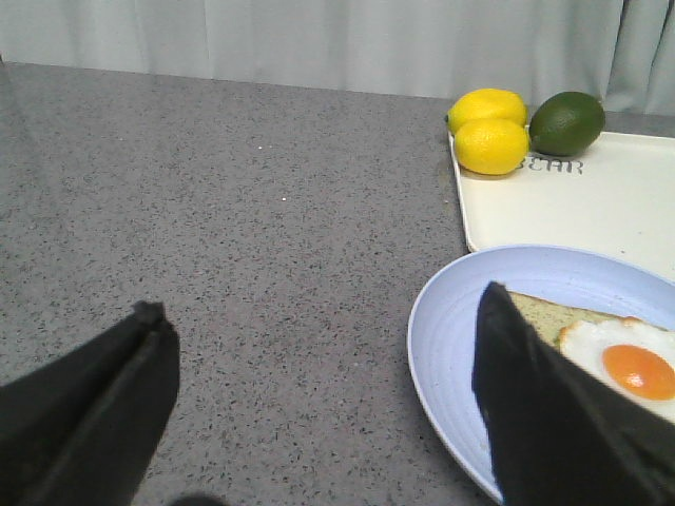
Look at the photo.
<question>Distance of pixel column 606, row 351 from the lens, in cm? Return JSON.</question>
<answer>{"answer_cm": 30.8}</answer>
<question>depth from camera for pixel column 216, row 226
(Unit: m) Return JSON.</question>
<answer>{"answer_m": 0.444}</answer>
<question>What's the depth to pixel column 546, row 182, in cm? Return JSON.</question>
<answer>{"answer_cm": 53.0}</answer>
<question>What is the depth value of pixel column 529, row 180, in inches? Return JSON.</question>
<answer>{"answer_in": 20.9}</answer>
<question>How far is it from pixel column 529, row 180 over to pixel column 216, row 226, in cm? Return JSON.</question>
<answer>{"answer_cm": 31.7}</answer>
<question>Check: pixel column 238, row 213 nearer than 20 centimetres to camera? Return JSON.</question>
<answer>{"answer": false}</answer>
